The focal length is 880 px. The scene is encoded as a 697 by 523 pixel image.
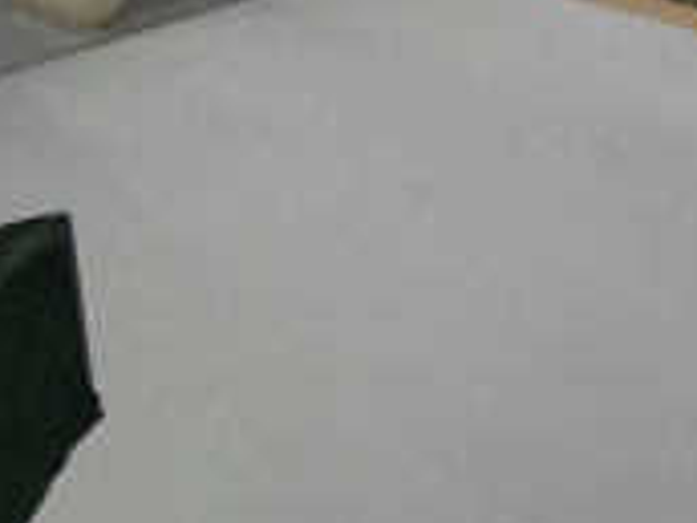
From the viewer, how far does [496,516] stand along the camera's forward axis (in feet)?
0.630

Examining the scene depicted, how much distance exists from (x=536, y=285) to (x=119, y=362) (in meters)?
0.118

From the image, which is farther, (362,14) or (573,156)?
(362,14)

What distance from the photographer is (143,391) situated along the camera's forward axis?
22.6 cm

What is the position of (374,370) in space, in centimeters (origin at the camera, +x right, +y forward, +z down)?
(0.7, 23.0, 2.8)

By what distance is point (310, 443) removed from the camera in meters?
0.211

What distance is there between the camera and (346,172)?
12.33 inches

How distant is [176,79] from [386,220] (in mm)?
144

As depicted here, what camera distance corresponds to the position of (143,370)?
23.3cm

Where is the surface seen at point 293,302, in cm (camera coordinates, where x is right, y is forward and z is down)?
(-1.5, 25.4, 1.1)

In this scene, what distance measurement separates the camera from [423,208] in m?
0.294

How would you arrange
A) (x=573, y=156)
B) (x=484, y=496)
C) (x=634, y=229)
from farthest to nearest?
(x=573, y=156)
(x=634, y=229)
(x=484, y=496)

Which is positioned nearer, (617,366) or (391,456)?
(391,456)

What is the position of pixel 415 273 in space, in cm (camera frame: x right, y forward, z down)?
(2.0, 26.4, 0.3)

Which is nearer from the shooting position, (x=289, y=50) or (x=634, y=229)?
(x=634, y=229)

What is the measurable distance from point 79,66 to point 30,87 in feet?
0.087

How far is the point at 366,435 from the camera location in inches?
8.37

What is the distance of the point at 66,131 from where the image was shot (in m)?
0.343

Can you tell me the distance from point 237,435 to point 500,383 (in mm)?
66

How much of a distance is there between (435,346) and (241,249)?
0.239 ft

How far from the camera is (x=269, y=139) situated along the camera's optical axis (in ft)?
1.099

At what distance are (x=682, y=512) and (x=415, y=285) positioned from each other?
0.099 meters

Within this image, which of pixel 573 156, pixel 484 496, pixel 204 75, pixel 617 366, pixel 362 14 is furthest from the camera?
pixel 362 14
